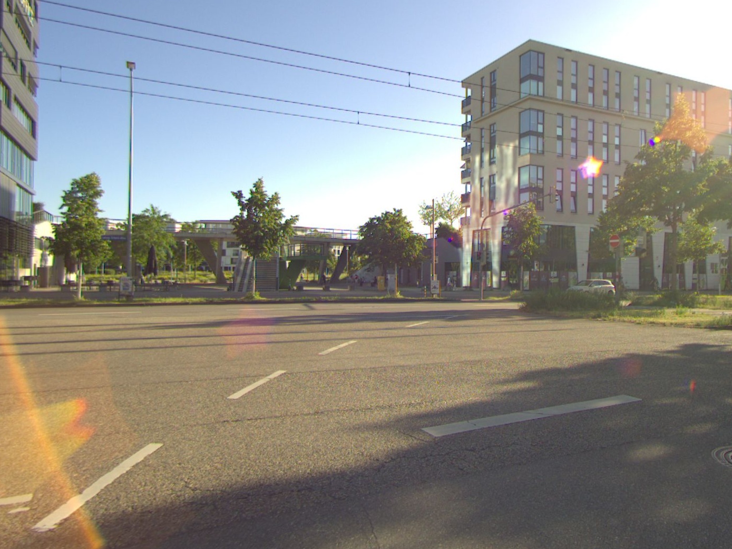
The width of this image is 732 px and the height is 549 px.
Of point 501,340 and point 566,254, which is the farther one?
point 566,254

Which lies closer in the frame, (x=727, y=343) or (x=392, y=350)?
(x=392, y=350)

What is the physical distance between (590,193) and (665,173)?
32289 mm

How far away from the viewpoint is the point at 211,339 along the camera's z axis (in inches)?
386

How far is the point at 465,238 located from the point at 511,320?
50.8 m

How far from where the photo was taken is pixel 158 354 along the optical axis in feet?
26.6

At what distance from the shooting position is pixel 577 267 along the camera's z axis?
5593 cm

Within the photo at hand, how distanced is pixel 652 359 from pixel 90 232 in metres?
24.9

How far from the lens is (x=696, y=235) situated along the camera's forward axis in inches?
1728

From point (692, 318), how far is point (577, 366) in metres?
8.70

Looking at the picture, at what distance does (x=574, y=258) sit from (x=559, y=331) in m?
48.3

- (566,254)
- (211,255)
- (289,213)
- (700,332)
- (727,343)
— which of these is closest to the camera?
(727,343)

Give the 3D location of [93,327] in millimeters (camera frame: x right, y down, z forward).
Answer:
(-5822, 1090, 11393)

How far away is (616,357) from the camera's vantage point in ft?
27.6

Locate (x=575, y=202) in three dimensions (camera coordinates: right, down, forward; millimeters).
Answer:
(23037, -7632, 55755)

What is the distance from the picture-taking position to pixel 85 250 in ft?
84.4

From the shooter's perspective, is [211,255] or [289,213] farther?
[211,255]

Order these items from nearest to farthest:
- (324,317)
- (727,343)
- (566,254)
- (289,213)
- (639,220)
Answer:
1. (727,343)
2. (324,317)
3. (289,213)
4. (639,220)
5. (566,254)

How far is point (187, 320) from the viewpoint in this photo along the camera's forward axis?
13327 millimetres

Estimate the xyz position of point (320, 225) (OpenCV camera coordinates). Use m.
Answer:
(-6.03, -6.33, 70.35)

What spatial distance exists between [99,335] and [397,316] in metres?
7.44

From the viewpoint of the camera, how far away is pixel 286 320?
13.5 meters

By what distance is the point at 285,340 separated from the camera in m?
9.61
